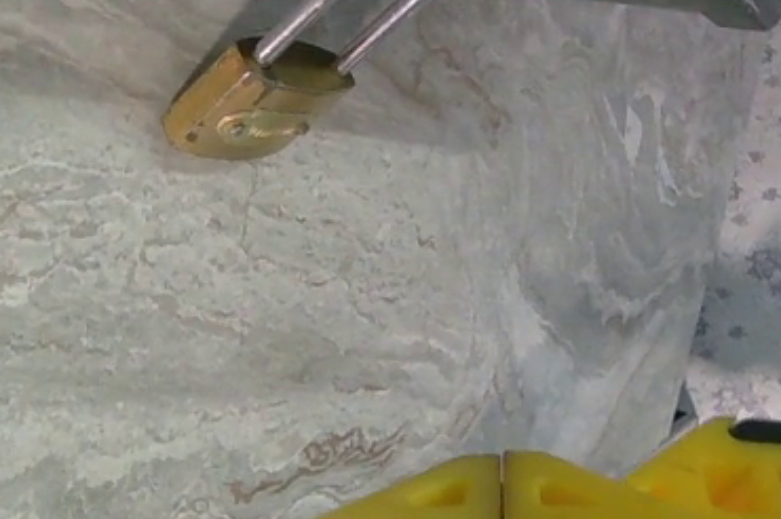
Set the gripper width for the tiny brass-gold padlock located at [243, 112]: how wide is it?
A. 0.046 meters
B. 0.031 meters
B. 0.031 meters
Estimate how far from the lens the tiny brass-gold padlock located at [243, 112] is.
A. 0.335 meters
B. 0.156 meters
B. 0.156 meters
